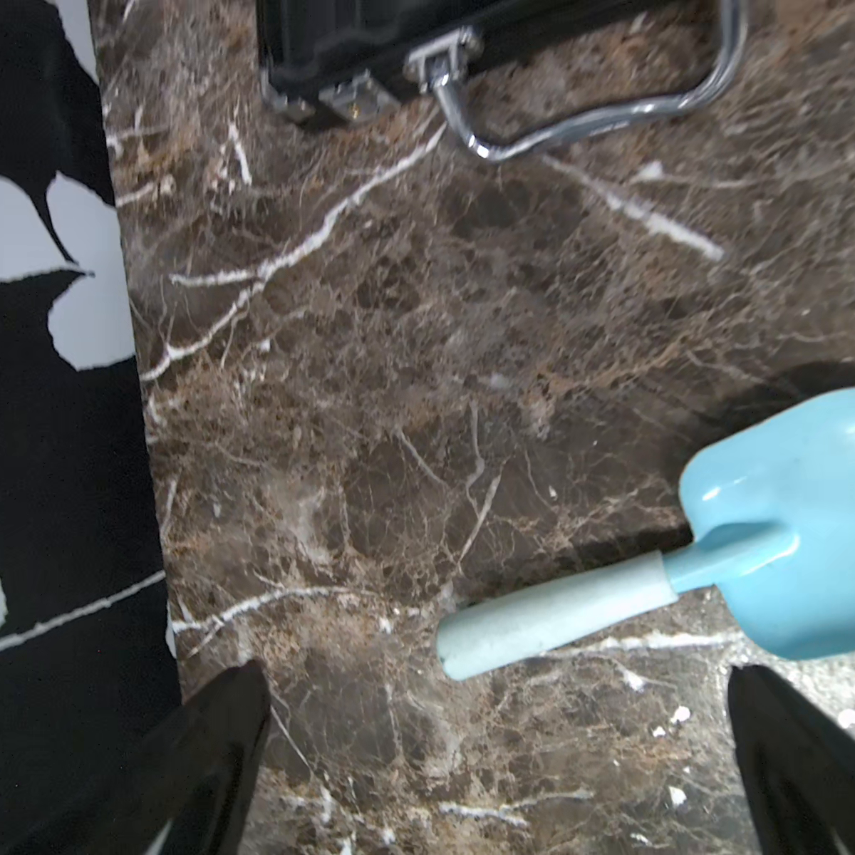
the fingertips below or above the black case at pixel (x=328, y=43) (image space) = Below.
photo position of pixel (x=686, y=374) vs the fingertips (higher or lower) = Higher.
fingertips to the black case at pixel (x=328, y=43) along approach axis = 17.9cm.
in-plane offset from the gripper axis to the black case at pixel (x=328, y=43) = Left: 6.8cm, up: 12.7cm.
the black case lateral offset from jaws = Left: 6.8cm.
